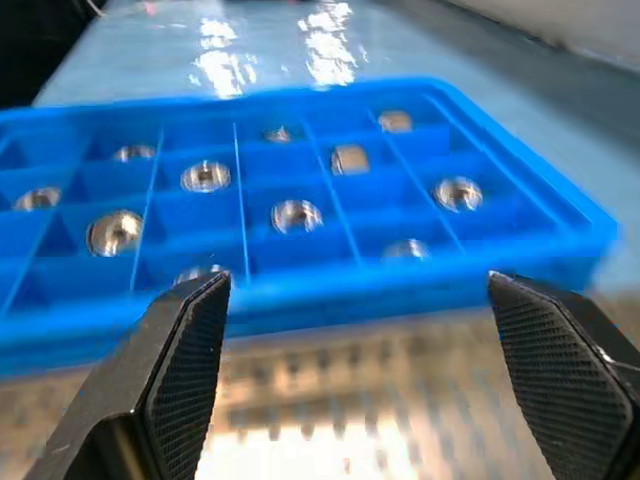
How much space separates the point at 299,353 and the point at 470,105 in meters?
0.224

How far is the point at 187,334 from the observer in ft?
0.237

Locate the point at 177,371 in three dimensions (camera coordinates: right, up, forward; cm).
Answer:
(-2.4, -2.2, 6.8)

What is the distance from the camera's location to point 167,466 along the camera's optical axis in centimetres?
6.2

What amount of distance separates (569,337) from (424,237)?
16.8 cm

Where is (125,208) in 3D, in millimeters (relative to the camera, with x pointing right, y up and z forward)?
(-118, 19, 245)

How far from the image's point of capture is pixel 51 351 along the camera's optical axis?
154mm

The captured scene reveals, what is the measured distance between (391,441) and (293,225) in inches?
4.77

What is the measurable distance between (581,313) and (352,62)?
53.2cm

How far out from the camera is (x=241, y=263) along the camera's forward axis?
0.732 feet

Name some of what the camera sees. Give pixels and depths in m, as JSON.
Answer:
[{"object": "blue tray", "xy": [295, 292], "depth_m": 0.166}]

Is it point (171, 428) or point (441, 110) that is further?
point (441, 110)

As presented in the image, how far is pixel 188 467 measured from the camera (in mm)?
70

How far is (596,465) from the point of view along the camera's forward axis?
0.215 ft

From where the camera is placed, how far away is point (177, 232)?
0.258 m

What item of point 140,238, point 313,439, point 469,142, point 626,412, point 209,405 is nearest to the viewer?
point 626,412

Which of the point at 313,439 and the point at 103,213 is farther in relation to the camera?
the point at 103,213

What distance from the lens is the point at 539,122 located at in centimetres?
40.6
